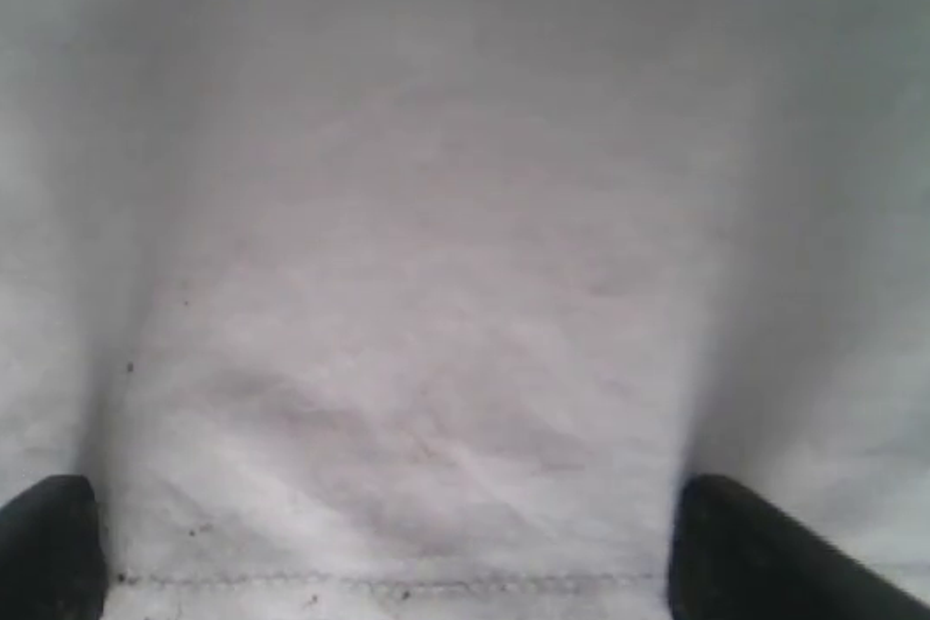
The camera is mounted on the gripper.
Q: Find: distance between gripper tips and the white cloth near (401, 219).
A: About 4.4 cm straight-line.
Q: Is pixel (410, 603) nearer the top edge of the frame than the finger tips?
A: No.
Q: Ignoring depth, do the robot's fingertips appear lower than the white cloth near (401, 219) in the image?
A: Yes.
